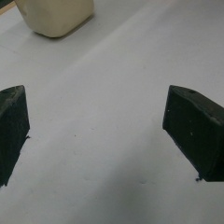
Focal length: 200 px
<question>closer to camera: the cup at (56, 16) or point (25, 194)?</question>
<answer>point (25, 194)</answer>
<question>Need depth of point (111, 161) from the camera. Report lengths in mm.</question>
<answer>141</answer>
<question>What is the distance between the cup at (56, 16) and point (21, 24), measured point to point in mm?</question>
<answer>119</answer>
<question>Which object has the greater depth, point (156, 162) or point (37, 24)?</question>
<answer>point (37, 24)</answer>
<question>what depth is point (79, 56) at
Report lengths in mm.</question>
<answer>226</answer>
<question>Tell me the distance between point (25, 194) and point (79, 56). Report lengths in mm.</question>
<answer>153</answer>
